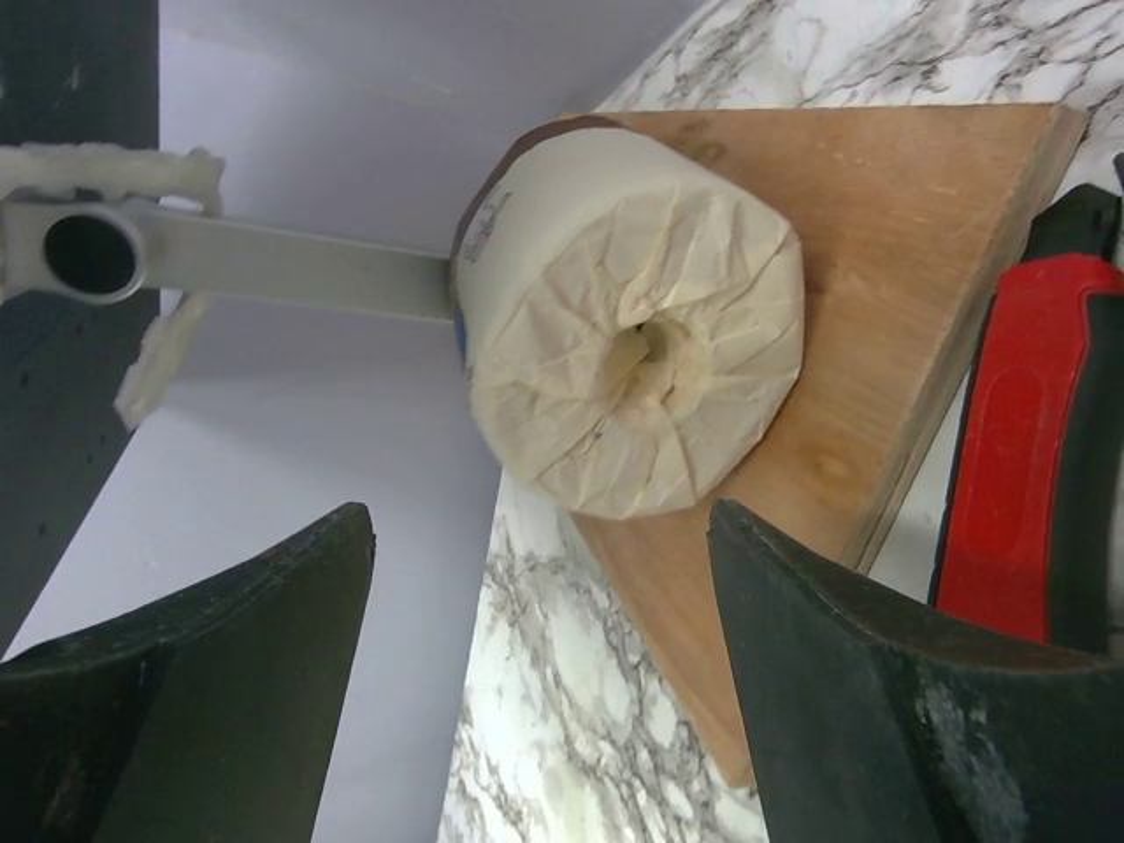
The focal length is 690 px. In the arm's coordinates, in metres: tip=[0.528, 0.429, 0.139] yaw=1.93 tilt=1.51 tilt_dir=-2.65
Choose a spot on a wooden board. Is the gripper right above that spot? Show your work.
Wooden board: pixel (910, 202)
Spot straight below the gripper: (926, 581)
Error right in the picture: about 0.044 m (measured parallel to the ground, though from here the point appears left of the landing spot)
Error up in the picture: about 0.099 m
Picture right, in the arm's axes = (cos(yaw), sin(yaw)) = (cos(1.93), sin(1.93)) = (-0.352, 0.936)
Picture up, in the arm's axes = (-sin(yaw), cos(yaw)) = (-0.936, -0.352)
Move = error right * picture right + error up * picture up = 0.044 * (-0.352, 0.936) + 0.099 * (-0.936, -0.352) = (-0.108, 0.006) m
New position = tip + move = (0.528, 0.429) + (-0.108, 0.006) = (0.420, 0.435) m
Distance to move = sqrt((-0.108)^2 + 0.006^2) = 0.108 m
Lined up (within 0.02 m)? 0.108 >= 0.02, so no
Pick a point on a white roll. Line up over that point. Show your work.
White roll: pixel (629, 288)
Spot straight below the gripper: (926, 581)
Error right in the picture: about -0.003 m
Error up in the picture: about 0.080 m
Picture right, in the arm's axes = (cos(yaw), sin(yaw)) = (cos(1.93), sin(1.93)) = (-0.352, 0.936)
Picture up, in the arm's axes = (-sin(yaw), cos(yaw)) = (-0.936, -0.352)
Move = error right * picture right + error up * picture up = -0.003 * (-0.352, 0.936) + 0.080 * (-0.936, -0.352) = (-0.074, -0.031) m
New position = tip + move = (0.528, 0.429) + (-0.074, -0.031) = (0.454, 0.398) m
Distance to move = sqrt((-0.074)^2 + (-0.031)^2) = 0.080 m
Lined up before the move (within 0.02 m)? 0.080 >= 0.02, so no
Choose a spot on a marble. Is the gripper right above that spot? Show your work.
Marble: pixel (580, 747)
Spot straight below the gripper: (926, 581)
Error right in the picture: about -0.236 m
Error up in the picture: about -0.014 m
Picture right, in the arm's axes = (cos(yaw), sin(yaw)) = (cos(1.93), sin(1.93)) = (-0.352, 0.936)
Picture up, in the arm's axes = (-sin(yaw), cos(yaw)) = (-0.936, -0.352)
Move = error right * picture right + error up * picture up = -0.236 * (-0.352, 0.936) + (-0.014) * (-0.936, -0.352) = (0.096, -0.216) m
New position = tip + move = (0.528, 0.429) + (0.096, -0.216) = (0.624, 0.213) m
Distance to move = sqrt(0.096^2 + (-0.216)^2) = 0.236 m
Lined up (within 0.02 m)? 0.236 >= 0.02, so no
